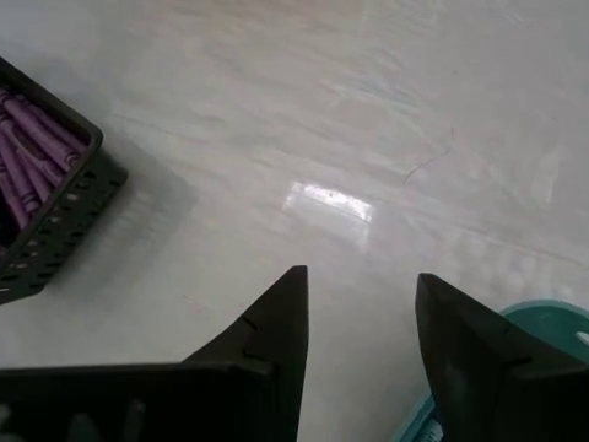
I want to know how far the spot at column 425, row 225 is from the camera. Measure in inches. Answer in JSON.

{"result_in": 8.3}

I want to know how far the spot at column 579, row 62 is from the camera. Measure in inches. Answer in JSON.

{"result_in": 8.4}

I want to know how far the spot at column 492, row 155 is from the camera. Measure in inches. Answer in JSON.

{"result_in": 8.3}

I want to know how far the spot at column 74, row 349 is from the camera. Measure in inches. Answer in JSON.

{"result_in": 9.2}

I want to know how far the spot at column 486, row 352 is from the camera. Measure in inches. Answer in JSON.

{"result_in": 2.5}

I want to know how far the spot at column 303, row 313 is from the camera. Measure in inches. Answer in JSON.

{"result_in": 3.4}

